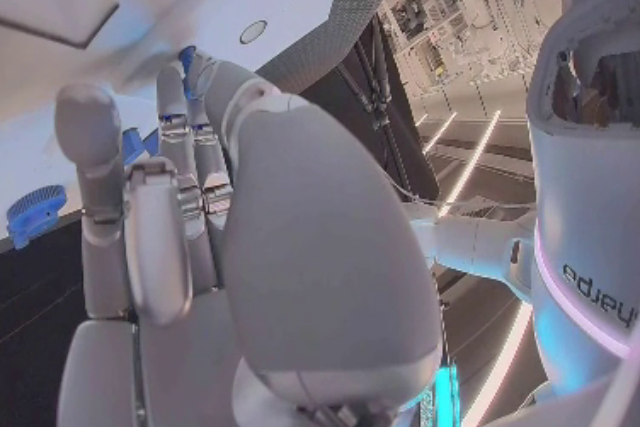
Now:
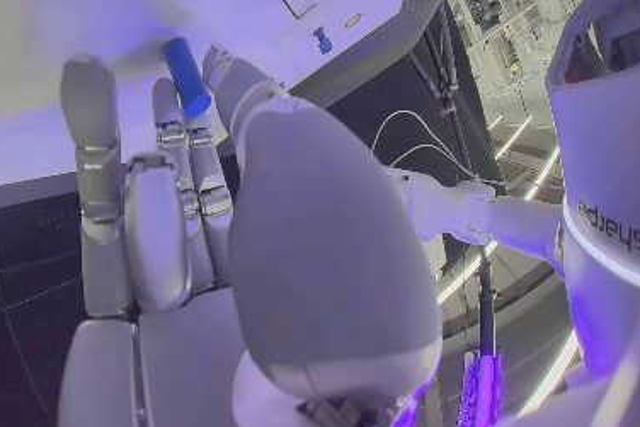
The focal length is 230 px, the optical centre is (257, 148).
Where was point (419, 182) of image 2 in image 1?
hidden
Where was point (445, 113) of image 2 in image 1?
[377, 126]
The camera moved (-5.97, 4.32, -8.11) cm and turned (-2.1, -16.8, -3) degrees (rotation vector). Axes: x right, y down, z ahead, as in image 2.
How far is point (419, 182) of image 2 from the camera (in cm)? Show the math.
In image 1: hidden, so can't triangulate
Depth ~ 35.8 cm
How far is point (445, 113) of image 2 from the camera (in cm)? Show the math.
In image 1: (377, 126)
Lens distortion: too large to triangulate
Depth ~ 58.8 cm
